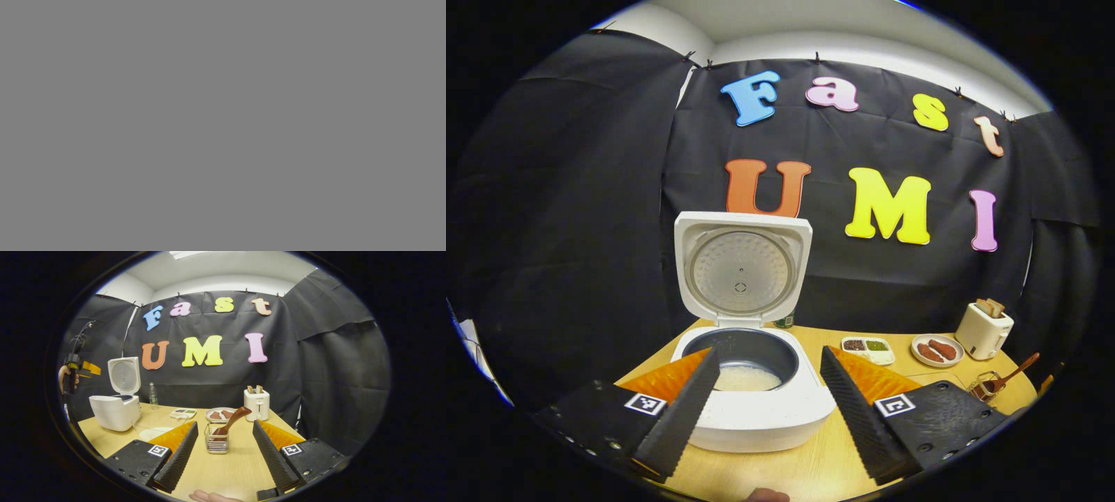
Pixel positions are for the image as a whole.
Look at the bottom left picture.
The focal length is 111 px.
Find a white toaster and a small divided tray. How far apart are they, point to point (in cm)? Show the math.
White toaster: at (257, 404), depth ~ 53.0 cm
Small divided tray: at (182, 412), depth ~ 67.0 cm
Offset across the image ~ 45.0 cm
Depth offset = 67.0 - 53.0 = 14.0 cm
Total distance = sqrt(offset across the image**2 + depth offset**2) = sqrt(45.0**2 + 14.0**2) = 47.1 cm
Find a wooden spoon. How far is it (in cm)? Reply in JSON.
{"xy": [231, 419], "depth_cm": 29.5}
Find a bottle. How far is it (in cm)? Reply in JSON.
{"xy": [152, 393], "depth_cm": 69.1}
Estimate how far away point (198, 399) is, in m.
0.92
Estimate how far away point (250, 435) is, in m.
0.41
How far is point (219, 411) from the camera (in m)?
0.71
